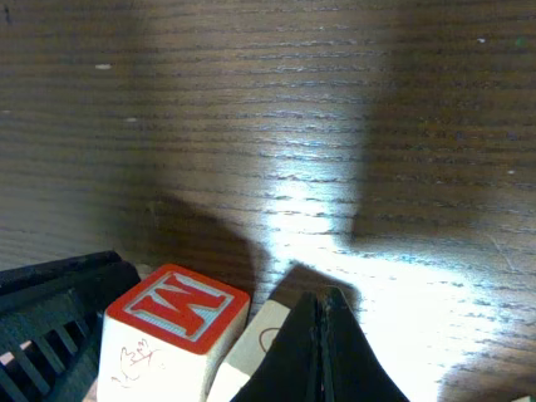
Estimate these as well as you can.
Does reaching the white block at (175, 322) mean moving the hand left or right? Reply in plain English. Aligning the TCP with the white block at (175, 322) requires a shift to the left.
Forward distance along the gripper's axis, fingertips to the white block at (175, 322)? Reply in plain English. Along the tool axis, the white block at (175, 322) sits beyond the tool tip by 0.3 inches.
